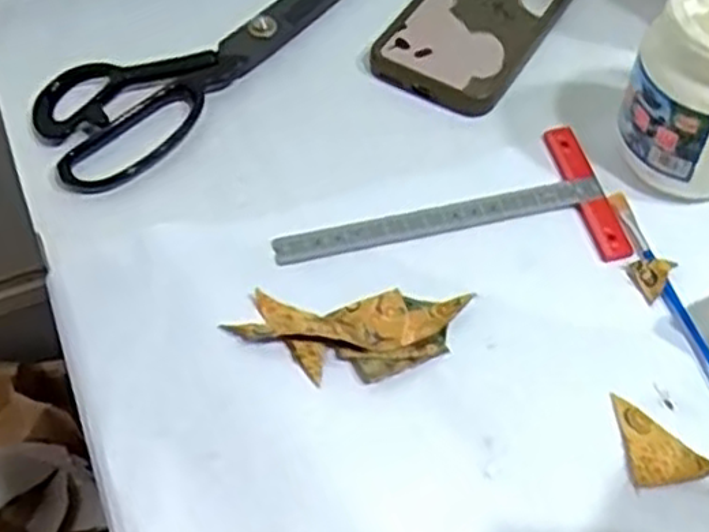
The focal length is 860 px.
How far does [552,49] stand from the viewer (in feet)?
1.649

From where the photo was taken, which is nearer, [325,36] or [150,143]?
[150,143]

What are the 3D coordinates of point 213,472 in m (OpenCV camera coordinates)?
(-0.057, 0.084, 0.351)

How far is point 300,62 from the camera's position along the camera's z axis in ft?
1.654

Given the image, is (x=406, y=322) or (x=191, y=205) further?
(x=191, y=205)

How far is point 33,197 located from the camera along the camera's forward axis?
1.473 feet

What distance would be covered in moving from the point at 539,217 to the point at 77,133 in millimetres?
245

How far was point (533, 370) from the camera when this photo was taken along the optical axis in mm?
381

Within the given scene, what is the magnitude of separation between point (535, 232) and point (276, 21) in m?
0.198

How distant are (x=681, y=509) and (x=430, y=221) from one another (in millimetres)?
179

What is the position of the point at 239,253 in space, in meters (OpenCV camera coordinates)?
(-0.054, -0.006, 0.412)

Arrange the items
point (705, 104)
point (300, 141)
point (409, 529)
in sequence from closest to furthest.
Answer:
point (409, 529) < point (705, 104) < point (300, 141)

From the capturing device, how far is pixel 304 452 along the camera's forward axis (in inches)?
13.84

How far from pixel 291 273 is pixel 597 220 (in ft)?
0.511

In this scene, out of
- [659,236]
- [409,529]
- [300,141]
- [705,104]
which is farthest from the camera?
[300,141]

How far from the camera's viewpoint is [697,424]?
1.186ft

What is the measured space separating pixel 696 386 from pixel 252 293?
0.672 ft

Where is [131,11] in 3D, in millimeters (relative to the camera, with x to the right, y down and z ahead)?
(-143, -164, 576)

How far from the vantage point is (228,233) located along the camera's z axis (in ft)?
1.387

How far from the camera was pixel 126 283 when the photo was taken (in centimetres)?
40.5

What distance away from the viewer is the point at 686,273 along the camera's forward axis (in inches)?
16.01

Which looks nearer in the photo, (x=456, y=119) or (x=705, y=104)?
(x=705, y=104)

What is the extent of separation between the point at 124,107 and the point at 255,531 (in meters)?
0.246
